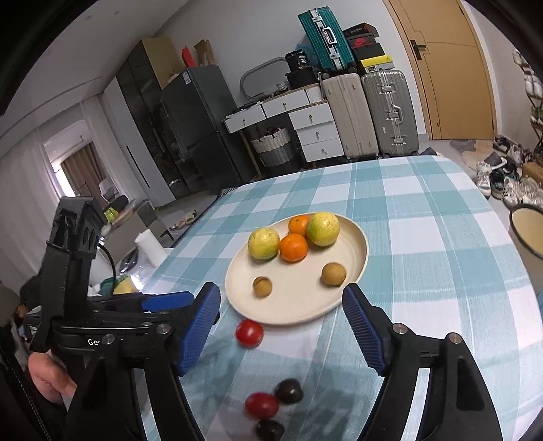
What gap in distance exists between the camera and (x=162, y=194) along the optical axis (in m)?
2.911

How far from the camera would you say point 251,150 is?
2047mm

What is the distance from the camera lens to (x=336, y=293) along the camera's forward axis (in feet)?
0.771

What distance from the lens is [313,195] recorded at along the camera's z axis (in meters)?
0.464

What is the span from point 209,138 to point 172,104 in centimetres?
68.0

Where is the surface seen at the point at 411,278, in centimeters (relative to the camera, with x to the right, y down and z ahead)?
(15.5, 5.2, 21.0)

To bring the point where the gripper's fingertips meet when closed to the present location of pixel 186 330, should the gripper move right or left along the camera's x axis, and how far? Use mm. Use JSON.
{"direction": "left", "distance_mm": 40}

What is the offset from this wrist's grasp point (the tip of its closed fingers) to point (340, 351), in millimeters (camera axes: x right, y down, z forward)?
(58, 81, 50)

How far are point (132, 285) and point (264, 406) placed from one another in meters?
0.631

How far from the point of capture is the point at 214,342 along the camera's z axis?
0.788 feet

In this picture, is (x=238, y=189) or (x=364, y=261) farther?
(x=238, y=189)

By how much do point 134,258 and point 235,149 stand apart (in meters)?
1.607

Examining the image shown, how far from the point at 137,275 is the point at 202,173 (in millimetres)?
1915

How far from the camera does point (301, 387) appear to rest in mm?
162

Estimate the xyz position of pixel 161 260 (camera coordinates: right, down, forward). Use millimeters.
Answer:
(-446, 93, 680)

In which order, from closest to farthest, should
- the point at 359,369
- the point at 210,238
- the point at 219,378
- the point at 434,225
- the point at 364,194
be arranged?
1. the point at 359,369
2. the point at 219,378
3. the point at 434,225
4. the point at 364,194
5. the point at 210,238

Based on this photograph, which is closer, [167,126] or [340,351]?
[340,351]

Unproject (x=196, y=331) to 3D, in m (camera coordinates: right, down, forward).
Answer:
(-0.038, 0.043, 0.079)

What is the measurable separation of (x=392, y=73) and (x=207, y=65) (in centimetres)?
183.3

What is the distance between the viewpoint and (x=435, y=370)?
5.3 cm

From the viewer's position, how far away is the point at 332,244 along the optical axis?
304 mm

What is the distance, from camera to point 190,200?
8.882ft

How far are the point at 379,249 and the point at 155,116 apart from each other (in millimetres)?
2982

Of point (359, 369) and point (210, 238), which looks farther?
point (210, 238)

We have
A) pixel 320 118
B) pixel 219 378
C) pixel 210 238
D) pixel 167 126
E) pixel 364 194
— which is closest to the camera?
pixel 219 378

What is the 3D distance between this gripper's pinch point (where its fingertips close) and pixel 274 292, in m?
0.150

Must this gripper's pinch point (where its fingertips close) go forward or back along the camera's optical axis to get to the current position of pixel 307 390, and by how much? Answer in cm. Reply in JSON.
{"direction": "forward", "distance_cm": 2.8}
